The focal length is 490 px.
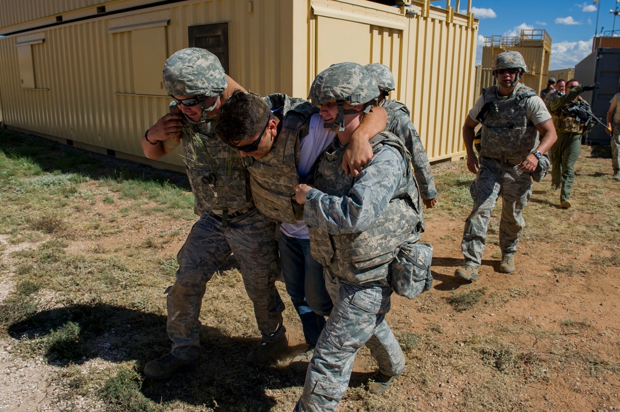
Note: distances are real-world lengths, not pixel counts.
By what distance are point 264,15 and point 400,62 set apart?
9.14ft

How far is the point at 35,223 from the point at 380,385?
462 centimetres

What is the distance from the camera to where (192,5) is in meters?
7.39

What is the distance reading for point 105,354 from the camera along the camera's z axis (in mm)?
3188

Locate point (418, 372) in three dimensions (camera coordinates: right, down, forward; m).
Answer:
(0.67, 1.03, 3.04)

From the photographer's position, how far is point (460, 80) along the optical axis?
10070 millimetres

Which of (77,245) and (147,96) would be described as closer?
(77,245)

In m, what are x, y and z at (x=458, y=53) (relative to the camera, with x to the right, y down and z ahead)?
(2.98, -3.06, 9.81)

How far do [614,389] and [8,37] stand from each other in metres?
15.6

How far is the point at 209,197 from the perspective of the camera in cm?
277

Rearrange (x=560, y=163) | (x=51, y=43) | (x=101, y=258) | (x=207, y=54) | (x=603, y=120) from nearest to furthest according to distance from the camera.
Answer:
(x=207, y=54) < (x=101, y=258) < (x=560, y=163) < (x=51, y=43) < (x=603, y=120)

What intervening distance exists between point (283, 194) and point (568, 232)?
186 inches

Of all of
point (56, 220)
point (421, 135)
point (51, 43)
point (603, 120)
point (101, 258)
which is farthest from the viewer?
point (603, 120)

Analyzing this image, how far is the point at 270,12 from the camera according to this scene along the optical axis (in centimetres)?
641

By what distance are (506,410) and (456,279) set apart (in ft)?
6.22

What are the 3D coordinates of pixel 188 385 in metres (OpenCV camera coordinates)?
(-0.72, 1.07, 2.91)

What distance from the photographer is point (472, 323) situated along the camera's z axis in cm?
367

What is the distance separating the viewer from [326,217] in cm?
201

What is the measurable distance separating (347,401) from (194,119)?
1793 millimetres

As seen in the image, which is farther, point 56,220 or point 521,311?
point 56,220

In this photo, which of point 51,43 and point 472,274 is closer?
point 472,274

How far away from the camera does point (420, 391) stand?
286 centimetres

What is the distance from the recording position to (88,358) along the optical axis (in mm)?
3131
